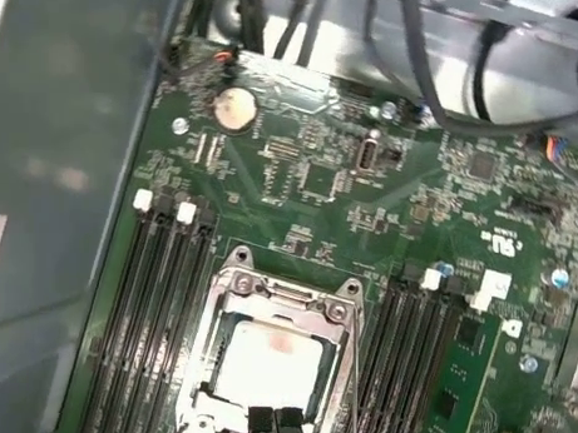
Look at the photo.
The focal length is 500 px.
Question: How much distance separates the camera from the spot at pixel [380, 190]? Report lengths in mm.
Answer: Estimated at 246 mm.

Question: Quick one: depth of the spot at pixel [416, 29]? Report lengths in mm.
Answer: About 189 mm.

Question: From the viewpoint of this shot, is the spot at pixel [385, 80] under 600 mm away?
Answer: Yes.

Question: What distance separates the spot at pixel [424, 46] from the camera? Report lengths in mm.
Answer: The spot at pixel [424, 46] sits about 195 mm away.

